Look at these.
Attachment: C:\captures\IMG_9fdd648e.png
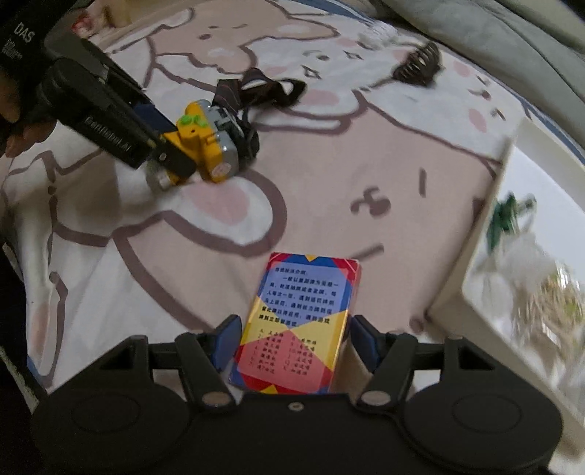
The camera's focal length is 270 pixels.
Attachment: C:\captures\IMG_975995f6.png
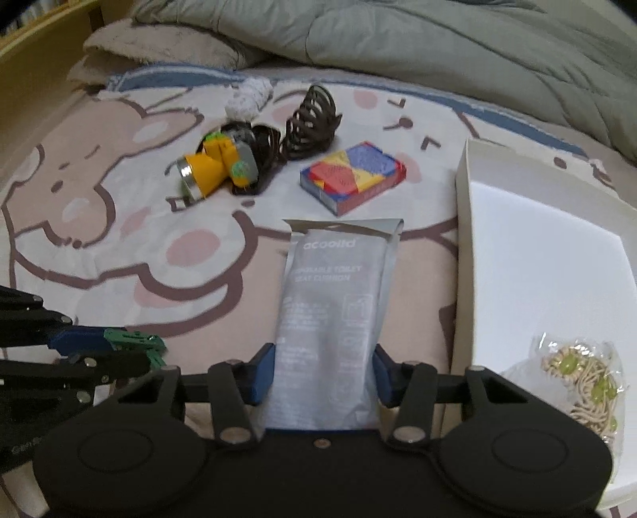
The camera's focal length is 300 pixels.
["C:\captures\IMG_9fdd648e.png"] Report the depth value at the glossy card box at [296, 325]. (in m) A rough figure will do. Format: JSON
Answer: {"result_m": 0.13}
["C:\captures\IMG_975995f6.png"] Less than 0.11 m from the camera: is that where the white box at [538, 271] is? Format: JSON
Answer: {"result": false}
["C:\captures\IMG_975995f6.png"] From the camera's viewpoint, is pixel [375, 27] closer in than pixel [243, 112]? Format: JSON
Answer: {"result": false}
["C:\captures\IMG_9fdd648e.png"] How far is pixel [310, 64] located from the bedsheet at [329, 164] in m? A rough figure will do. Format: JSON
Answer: {"result_m": 0.22}
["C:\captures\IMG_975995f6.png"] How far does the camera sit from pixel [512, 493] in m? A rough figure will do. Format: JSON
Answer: {"result_m": 0.03}
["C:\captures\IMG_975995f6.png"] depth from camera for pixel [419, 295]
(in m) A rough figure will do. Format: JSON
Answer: {"result_m": 0.21}
